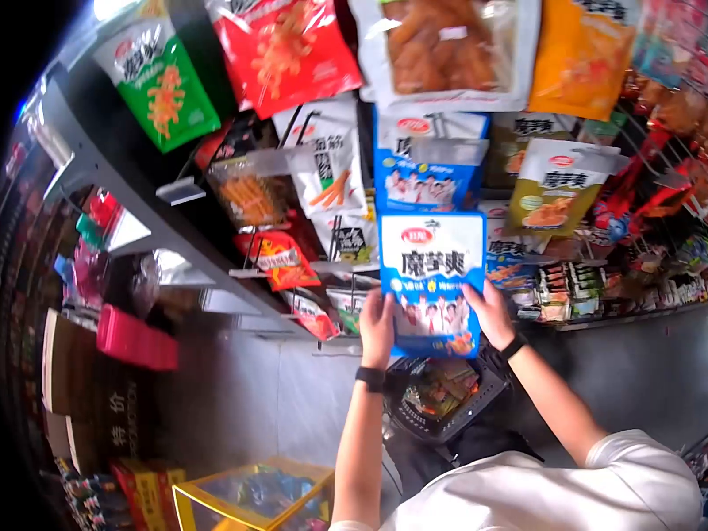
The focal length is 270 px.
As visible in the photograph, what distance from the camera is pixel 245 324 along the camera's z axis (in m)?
1.505

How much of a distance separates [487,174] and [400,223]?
31.1 cm

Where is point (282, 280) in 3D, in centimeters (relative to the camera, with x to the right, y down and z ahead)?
(-22.1, 4.4, 82.3)

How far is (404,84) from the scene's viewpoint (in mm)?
248

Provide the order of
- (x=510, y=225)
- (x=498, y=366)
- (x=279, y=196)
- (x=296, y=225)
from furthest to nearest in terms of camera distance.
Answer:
(x=296, y=225) > (x=279, y=196) > (x=510, y=225) > (x=498, y=366)

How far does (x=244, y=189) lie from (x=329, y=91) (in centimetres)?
28.0

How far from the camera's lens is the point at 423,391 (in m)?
1.147

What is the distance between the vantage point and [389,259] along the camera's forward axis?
1.397ft

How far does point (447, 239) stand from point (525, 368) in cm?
24.3

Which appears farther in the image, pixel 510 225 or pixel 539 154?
pixel 510 225

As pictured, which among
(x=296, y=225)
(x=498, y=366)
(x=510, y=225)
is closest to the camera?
(x=498, y=366)

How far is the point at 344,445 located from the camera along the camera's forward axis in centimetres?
33.7

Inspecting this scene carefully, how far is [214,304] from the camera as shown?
3.979 feet

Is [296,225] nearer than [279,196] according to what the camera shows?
No

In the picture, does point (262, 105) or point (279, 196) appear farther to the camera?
point (279, 196)

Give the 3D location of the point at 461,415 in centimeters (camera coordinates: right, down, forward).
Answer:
(41.8, 62.1, 93.6)

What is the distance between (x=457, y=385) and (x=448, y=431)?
0.295m

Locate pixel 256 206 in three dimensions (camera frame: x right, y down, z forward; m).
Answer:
(-0.202, -0.119, 0.525)

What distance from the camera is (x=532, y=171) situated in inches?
12.79

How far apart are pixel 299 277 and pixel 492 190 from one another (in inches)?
23.06

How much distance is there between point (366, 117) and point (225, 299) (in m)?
1.115

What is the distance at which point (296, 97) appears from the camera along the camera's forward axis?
0.297m

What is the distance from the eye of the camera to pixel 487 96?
0.802 ft
